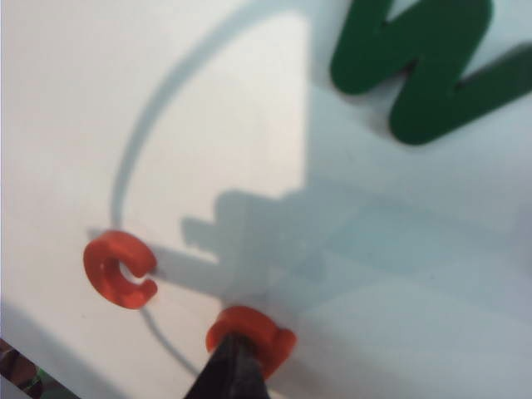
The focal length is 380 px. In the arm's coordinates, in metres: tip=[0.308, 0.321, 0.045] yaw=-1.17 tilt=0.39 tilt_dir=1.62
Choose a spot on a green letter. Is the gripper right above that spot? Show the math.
Green letter: at (424, 63)
Where the gripper would land: (248, 324)
Error right in the picture ≈ 0.033 m
Error up in the picture ≈ 0.068 m
Picture right, in the arm's axes = (cos(yaw), sin(yaw)) = (cos(-1.17), sin(-1.17)) = (0.390, -0.921)
Picture up, in the arm's axes = (-sin(yaw), cos(yaw)) = (0.921, 0.390)
Move = error right · picture right + error up · picture up = 0.033 · (0.390, -0.921) + 0.068 · (0.921, 0.390) = (0.075, -0.004) m
New position = tip + move = (0.308, 0.321) + (0.075, -0.004) = (0.383, 0.317) m
Length of the move = √(0.075² + (-0.004)²) = 0.075 m
Lined up (within 0.02 m)? 0.075 ≥ 0.02, so no
